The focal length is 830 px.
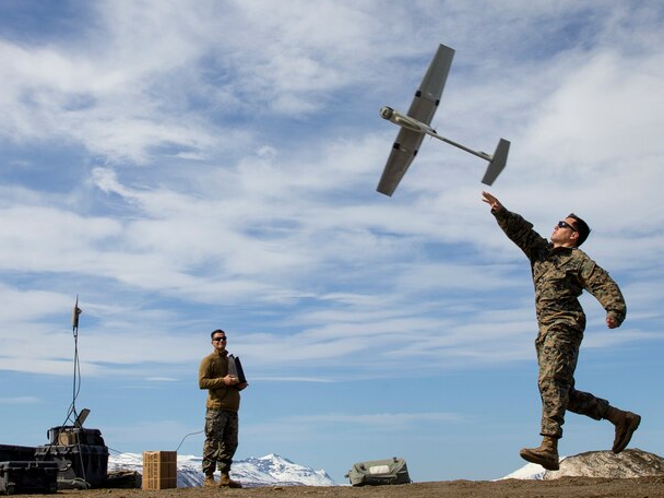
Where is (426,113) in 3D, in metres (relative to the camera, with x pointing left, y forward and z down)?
(-2.93, 25.41, -4.20)

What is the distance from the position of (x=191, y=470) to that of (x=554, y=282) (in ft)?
36.8

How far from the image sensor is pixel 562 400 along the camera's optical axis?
9258mm

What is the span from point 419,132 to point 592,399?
16626mm

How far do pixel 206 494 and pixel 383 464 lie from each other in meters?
3.70

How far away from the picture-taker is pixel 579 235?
9.80m

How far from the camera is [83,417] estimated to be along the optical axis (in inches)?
700

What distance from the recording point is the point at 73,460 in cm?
1657

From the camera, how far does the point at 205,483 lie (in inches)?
588

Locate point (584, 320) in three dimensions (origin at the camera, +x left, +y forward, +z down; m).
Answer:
(-2.90, 9.46, 0.82)

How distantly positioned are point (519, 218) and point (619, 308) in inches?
59.9

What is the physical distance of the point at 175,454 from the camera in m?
15.5

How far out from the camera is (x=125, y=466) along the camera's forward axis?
19.6 meters

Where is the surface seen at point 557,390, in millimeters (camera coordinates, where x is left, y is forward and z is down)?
(-2507, 9231, 1564)

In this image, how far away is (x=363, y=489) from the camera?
39.7 ft

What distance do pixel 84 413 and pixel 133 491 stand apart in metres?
4.74

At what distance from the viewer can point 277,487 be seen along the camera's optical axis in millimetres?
13652
